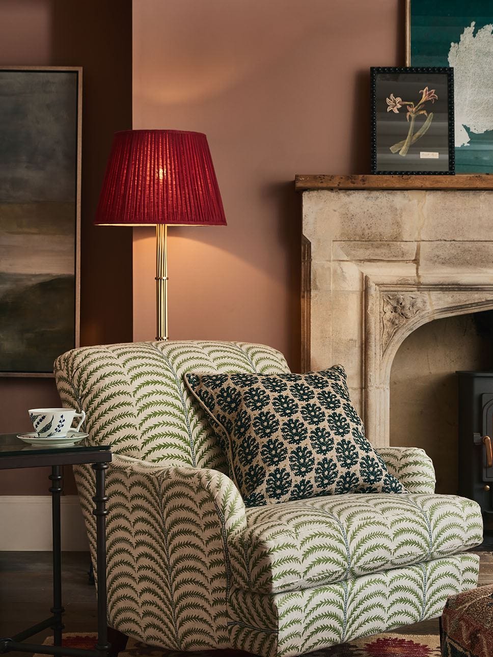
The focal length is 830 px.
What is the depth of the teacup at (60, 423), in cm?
202.5
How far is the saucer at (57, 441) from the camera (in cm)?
200.8
